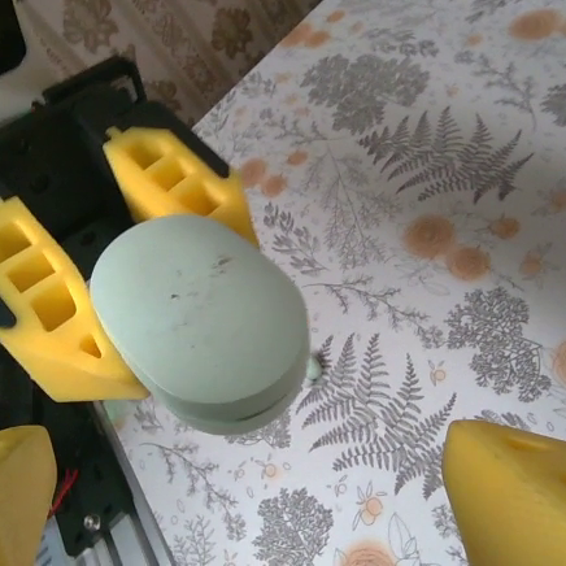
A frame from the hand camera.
Q: Needed: the hand-frame displacement taking the fingertips to the case seen at x=200, y=319. In meters, please.
A: left by 0.010 m, up by 0.013 m, forward by 0.024 m
